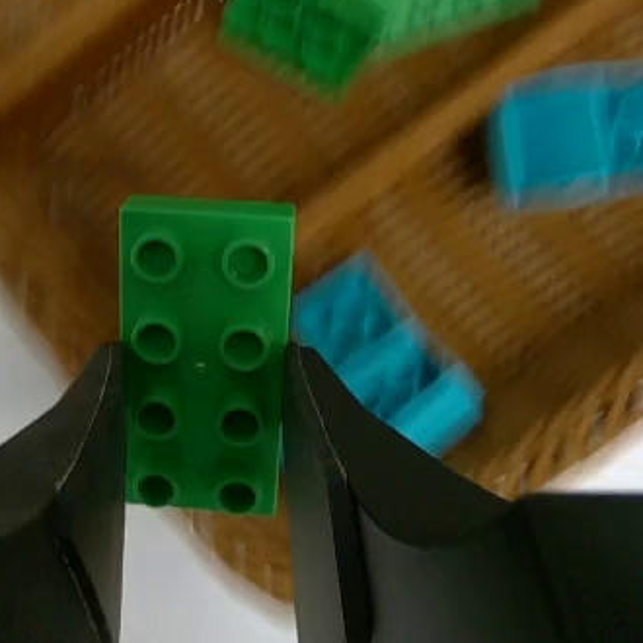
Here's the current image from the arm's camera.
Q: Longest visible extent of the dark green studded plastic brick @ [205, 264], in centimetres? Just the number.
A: 5.9
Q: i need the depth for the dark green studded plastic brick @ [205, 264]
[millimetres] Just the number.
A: 133
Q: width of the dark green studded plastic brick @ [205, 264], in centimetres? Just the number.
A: 2.7
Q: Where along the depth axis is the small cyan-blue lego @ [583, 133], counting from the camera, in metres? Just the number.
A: 0.216
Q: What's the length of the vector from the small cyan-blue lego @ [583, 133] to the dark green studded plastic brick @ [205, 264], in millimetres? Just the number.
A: 139
